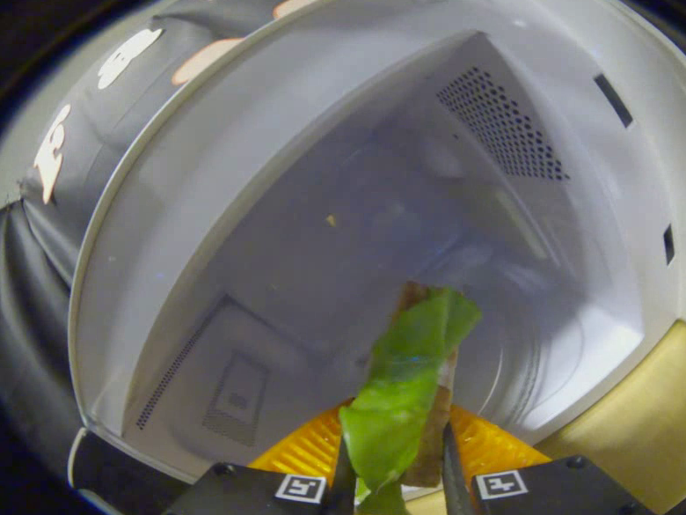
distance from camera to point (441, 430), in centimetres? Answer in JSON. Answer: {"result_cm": 9.0}
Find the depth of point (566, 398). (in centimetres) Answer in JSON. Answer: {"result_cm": 10.0}
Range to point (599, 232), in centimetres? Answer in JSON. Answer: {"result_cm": 8.4}
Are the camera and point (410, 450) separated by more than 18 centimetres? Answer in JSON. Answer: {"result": false}
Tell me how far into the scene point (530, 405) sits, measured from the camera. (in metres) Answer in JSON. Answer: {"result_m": 0.116}
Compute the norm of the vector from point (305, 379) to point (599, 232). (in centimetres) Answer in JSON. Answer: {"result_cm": 33.2}
